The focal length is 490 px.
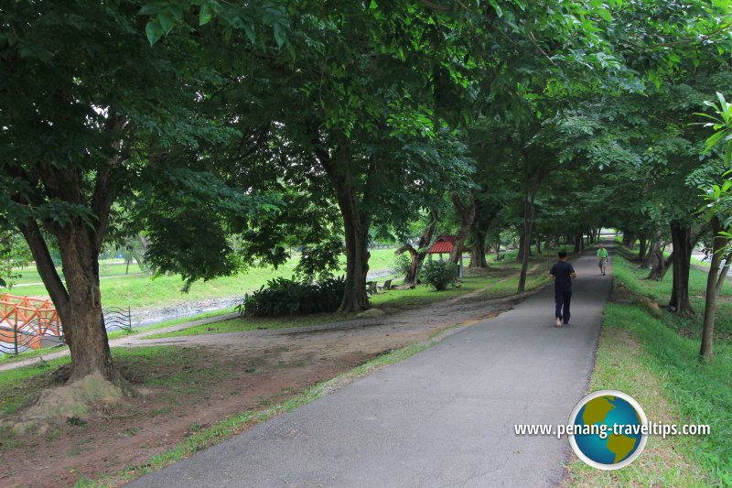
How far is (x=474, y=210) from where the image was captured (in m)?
26.6

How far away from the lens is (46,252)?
7781 millimetres

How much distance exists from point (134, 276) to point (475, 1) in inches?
1697

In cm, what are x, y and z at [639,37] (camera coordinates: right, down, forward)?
(331, -251, 591)

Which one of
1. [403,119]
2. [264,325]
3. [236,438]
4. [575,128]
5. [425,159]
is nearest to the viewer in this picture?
[236,438]

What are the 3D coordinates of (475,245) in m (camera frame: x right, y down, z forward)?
(7.97, 0.13, 35.59)

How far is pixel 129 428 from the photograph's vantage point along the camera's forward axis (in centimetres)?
621

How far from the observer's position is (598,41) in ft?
15.6

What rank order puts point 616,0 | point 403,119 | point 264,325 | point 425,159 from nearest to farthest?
1. point 616,0
2. point 403,119
3. point 425,159
4. point 264,325

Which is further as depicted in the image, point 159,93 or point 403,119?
point 403,119

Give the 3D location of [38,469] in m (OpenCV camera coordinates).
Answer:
(-3.34, 2.29, 4.98)

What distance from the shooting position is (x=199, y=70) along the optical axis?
305 inches

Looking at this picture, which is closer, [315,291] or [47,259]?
[47,259]

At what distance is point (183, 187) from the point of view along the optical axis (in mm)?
7820

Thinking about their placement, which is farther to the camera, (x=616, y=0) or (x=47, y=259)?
(x=47, y=259)

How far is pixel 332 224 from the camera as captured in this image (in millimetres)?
20547

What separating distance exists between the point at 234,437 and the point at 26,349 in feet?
55.6

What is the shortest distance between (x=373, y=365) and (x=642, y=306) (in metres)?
11.1

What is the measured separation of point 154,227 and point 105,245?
1964 mm

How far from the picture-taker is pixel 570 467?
3637 millimetres

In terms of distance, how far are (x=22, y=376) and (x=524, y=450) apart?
384 inches

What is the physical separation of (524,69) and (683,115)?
8246mm

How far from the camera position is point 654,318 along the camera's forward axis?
13.7 m
